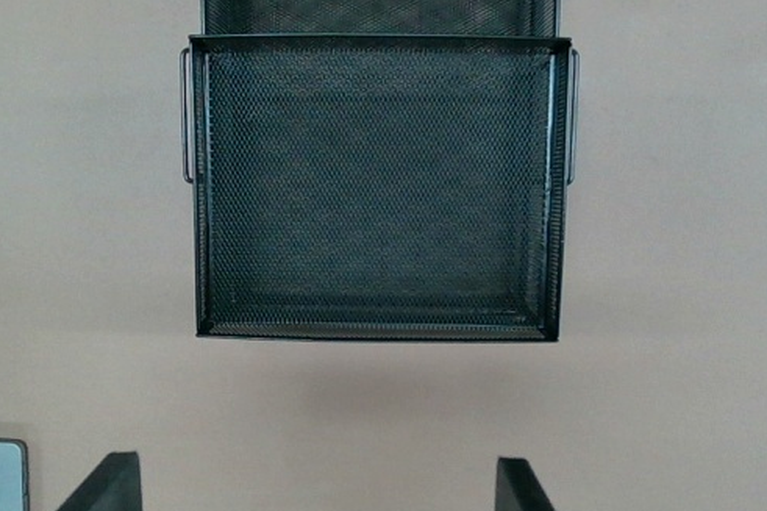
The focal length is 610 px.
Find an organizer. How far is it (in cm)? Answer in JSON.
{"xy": [378, 121], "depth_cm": 53.8}
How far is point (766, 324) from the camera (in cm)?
55.6
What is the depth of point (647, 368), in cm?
56.2
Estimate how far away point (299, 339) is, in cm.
40.7
